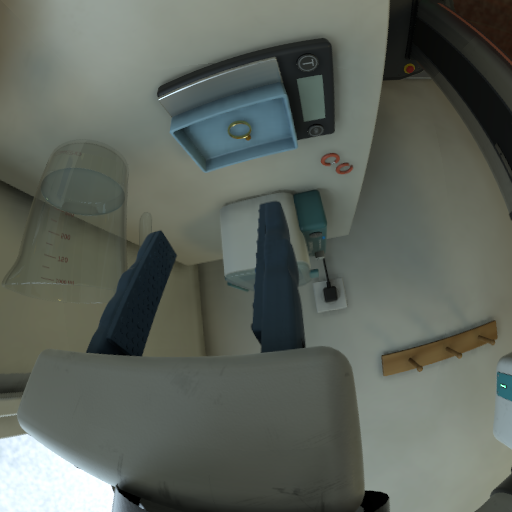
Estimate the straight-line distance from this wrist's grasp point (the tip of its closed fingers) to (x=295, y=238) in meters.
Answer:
0.20

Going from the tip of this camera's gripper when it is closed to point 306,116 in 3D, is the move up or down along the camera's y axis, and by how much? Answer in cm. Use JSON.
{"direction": "up", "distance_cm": 10.4}

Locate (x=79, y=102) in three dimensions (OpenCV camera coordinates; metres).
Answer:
(-0.150, -0.130, 0.144)

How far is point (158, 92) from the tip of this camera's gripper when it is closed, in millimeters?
131

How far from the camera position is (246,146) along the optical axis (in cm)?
21.5

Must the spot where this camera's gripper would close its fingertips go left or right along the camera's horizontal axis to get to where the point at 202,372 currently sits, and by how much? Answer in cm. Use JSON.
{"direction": "left", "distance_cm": 1.7}

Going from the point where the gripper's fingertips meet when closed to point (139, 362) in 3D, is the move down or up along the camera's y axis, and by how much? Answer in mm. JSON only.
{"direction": "down", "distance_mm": 51}

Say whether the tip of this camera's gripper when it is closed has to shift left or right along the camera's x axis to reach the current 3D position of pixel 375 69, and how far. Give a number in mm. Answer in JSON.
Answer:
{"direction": "right", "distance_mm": 98}

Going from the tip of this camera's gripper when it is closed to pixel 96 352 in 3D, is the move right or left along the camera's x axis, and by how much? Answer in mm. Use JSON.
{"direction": "left", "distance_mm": 69}

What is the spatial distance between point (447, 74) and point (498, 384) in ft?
2.46

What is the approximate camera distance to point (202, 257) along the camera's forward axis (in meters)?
0.62

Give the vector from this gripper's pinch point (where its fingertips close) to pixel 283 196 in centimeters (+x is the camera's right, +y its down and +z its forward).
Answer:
(3.4, -6.4, 20.6)

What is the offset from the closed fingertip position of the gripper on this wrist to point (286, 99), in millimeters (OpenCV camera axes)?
(17, -90, 14)

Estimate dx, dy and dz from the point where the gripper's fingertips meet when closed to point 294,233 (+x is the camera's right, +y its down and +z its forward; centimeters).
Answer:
(4.7, -1.1, 19.3)

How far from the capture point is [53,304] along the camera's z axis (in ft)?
0.88

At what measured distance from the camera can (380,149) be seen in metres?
0.71

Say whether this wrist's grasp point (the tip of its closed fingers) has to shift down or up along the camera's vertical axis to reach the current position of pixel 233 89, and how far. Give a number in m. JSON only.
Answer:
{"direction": "up", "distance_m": 0.103}

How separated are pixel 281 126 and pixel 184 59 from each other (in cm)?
9.9

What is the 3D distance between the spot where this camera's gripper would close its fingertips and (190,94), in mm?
114

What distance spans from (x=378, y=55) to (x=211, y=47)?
0.13 m
